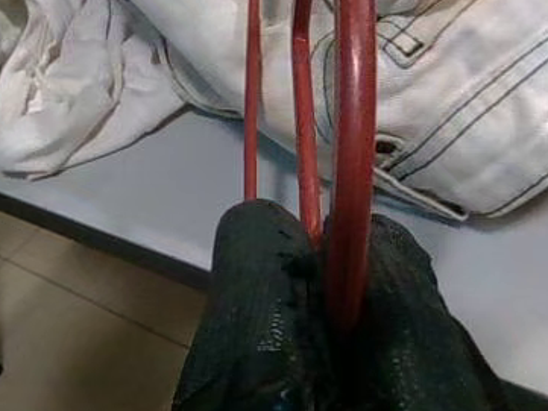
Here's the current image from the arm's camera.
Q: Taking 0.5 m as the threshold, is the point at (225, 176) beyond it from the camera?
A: no
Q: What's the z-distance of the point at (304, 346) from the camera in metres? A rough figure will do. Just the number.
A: 0.06
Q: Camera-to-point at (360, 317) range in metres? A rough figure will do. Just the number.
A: 0.07
